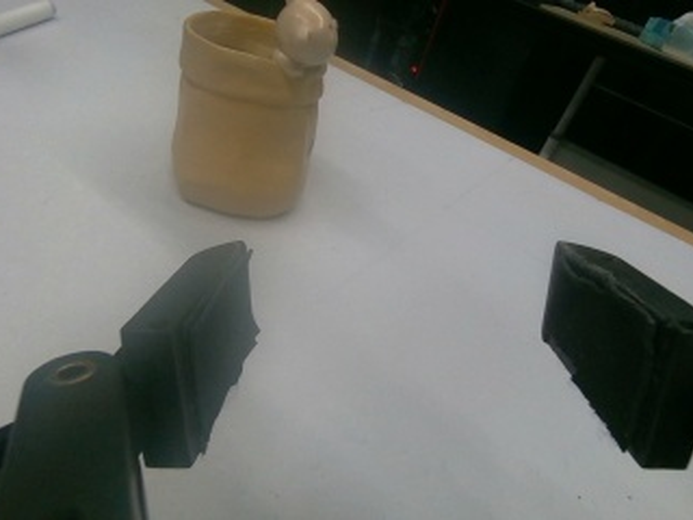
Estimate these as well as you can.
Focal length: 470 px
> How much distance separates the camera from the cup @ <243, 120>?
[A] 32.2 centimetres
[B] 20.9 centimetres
B
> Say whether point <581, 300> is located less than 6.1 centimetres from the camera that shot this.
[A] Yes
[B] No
B
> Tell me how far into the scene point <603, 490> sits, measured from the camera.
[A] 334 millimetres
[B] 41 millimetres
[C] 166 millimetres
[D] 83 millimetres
C
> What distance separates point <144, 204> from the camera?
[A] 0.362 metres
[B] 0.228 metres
B
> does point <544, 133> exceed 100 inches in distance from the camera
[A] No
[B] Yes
A
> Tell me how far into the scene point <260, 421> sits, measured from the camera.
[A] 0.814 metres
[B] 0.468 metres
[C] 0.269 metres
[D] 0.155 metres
D
